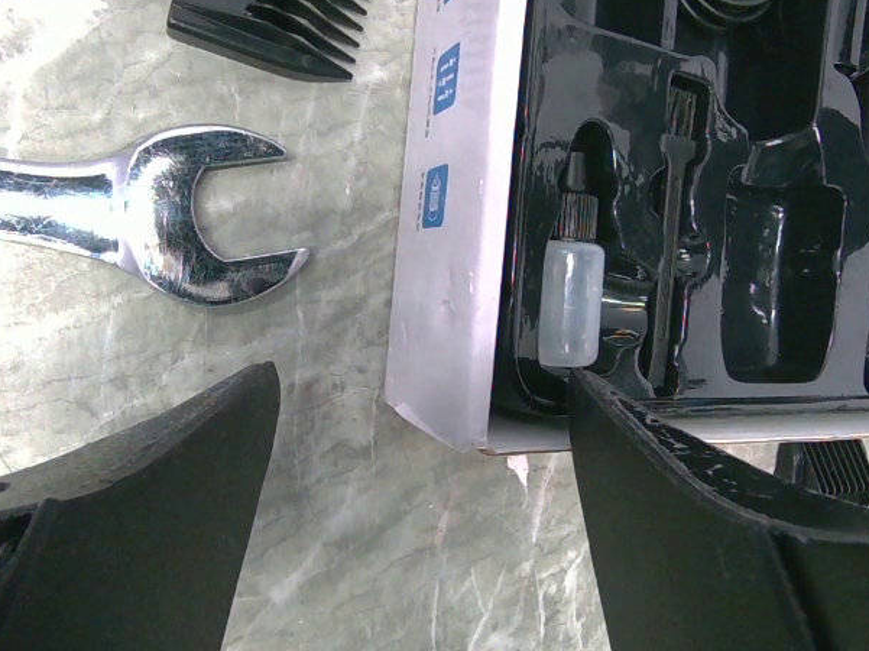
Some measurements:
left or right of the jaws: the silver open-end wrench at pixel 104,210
Pretty sure it's left.

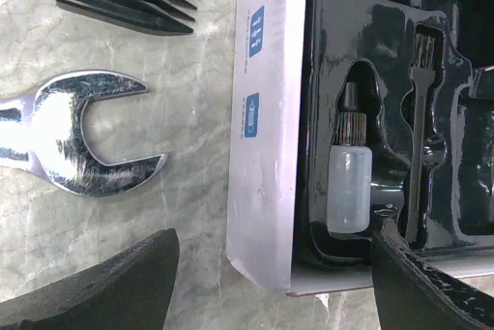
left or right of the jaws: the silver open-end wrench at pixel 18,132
Pretty sure it's left.

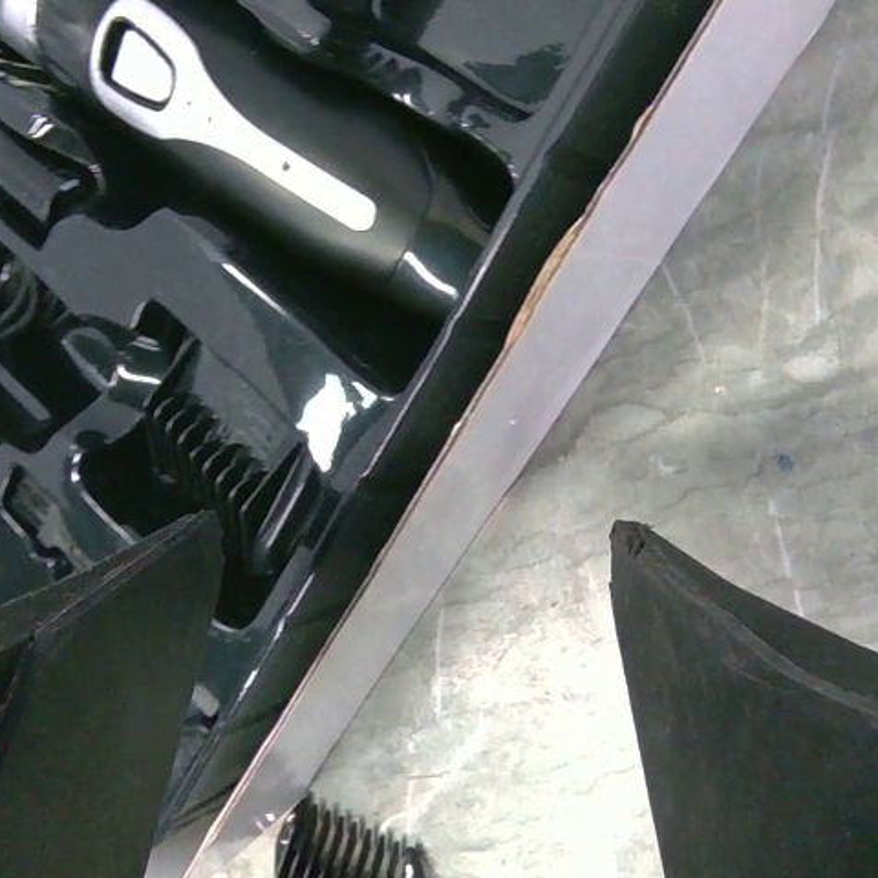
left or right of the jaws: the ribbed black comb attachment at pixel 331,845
Pretty sure it's left.

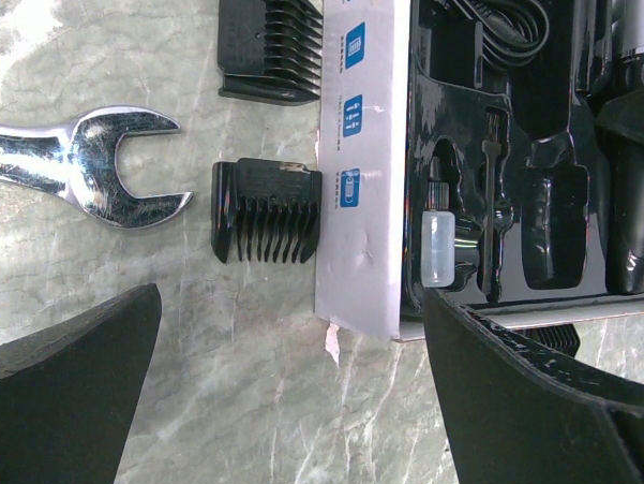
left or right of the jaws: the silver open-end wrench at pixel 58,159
Pretty sure it's left.

